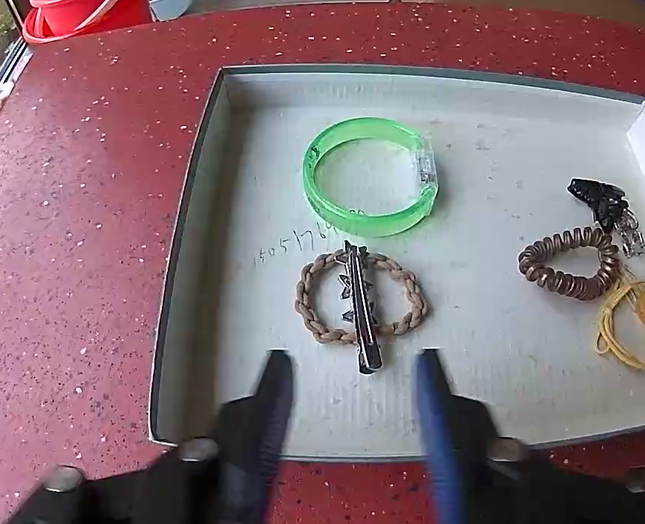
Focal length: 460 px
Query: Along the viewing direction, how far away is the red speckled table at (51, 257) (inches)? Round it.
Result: 10 inches
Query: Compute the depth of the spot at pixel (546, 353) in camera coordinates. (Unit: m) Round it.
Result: 0.21 metres
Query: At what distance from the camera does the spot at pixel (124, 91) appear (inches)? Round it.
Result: 12 inches
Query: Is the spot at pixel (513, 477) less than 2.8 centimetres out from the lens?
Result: no
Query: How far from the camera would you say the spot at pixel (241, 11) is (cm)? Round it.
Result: 35 centimetres
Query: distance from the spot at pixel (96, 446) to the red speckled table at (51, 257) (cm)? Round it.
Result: 12 centimetres
